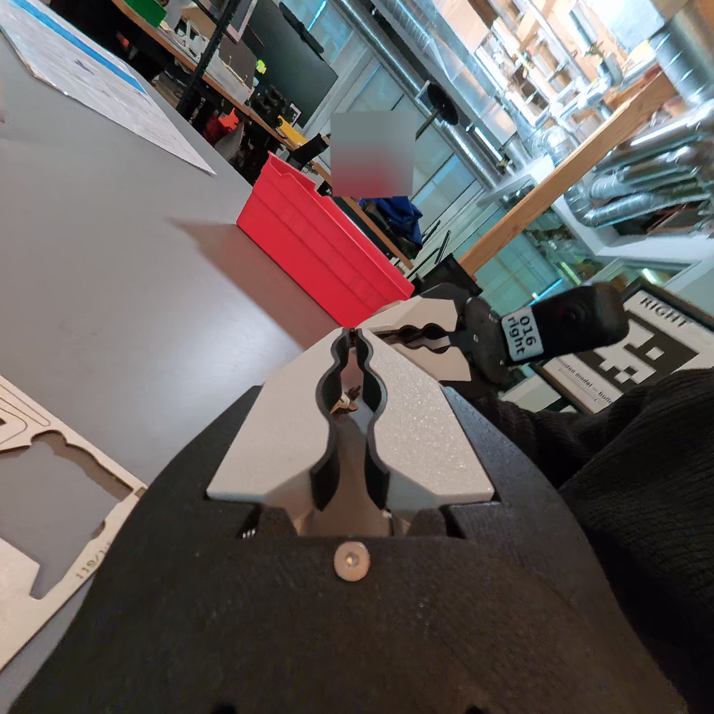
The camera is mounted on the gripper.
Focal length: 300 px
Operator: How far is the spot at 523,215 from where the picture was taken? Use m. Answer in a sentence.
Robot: The spot at 523,215 is at a depth of 2.536 meters.
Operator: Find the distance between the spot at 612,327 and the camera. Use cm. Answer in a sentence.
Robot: Along the camera's viewing axis, the spot at 612,327 is 19.0 centimeters out.
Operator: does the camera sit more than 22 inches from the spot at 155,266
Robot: No.
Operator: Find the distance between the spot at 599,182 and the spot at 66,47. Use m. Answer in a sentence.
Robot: Taking depth into account, the spot at 599,182 and the spot at 66,47 are 4.299 meters apart.
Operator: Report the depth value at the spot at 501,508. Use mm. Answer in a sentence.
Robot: Looking through the camera, the spot at 501,508 is about 62 millimeters away.
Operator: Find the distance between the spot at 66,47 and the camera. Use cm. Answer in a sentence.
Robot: In this image, the depth of the spot at 66,47 is roughly 40.7 centimeters.
